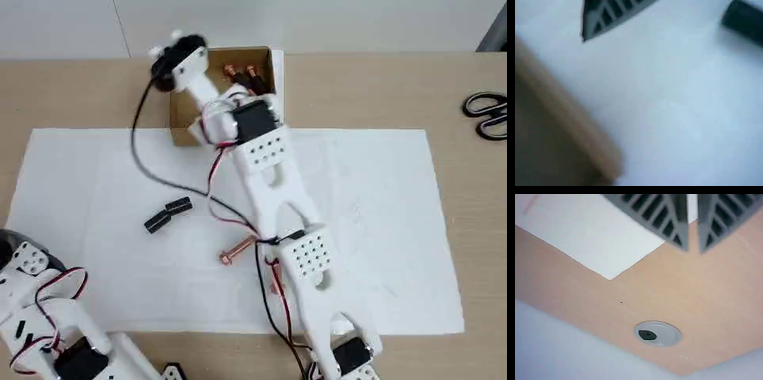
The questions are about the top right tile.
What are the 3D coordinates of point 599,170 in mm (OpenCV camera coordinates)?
(-49, 104, 229)

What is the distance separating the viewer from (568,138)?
229 mm

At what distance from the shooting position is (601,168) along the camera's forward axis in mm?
230

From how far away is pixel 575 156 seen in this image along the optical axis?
227 millimetres

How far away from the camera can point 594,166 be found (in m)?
0.228

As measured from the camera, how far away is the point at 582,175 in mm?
225

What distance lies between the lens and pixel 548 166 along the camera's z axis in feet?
0.724

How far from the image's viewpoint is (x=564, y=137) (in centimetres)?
22.9

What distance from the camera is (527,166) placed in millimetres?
217

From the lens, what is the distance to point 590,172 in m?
0.226
